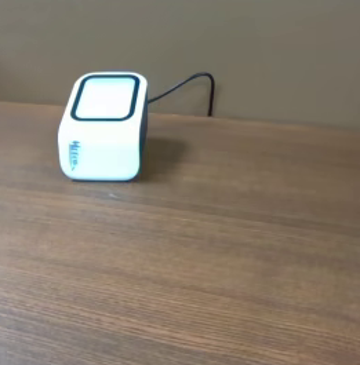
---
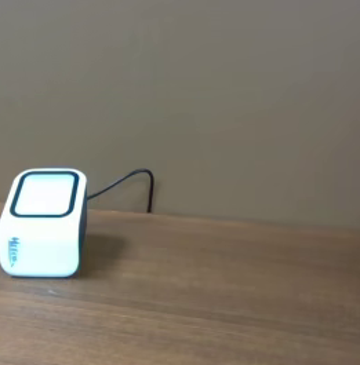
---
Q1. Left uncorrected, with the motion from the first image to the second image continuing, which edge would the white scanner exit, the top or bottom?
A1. bottom

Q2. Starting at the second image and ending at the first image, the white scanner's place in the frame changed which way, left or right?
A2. right

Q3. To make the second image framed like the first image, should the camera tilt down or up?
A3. down

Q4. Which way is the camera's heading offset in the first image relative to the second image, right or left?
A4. left

